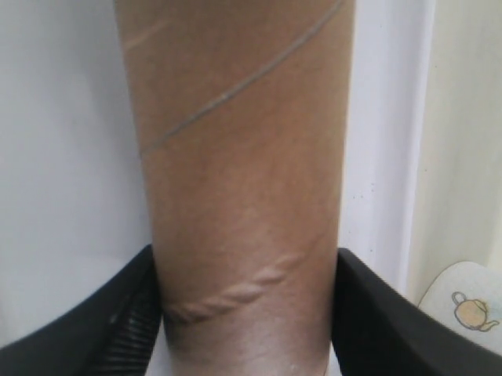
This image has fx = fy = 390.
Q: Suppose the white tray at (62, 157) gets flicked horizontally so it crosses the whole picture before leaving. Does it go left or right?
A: right
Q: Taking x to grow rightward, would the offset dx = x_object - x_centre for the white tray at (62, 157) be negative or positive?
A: negative
